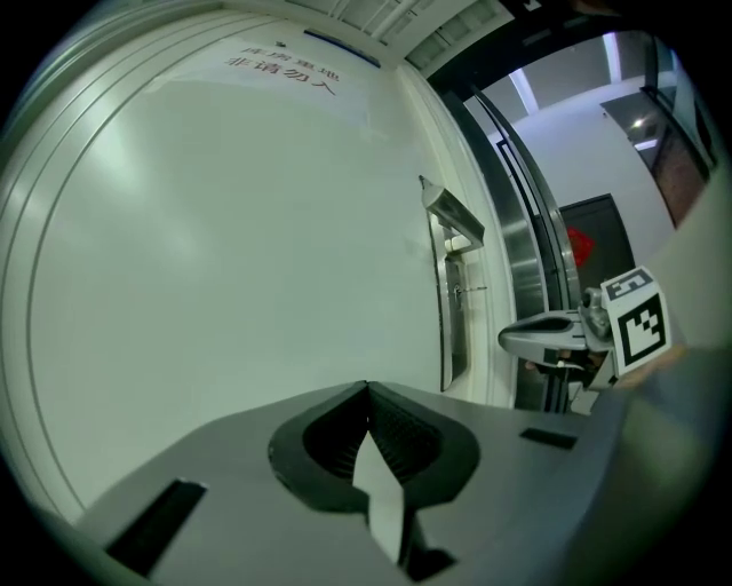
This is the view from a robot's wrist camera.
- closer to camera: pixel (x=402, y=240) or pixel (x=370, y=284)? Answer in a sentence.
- The nearer one is pixel (x=370, y=284).
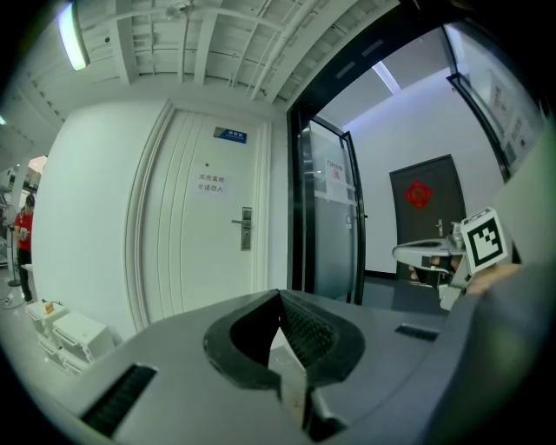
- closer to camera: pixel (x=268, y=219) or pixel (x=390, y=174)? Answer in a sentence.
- The nearer one is pixel (x=268, y=219).
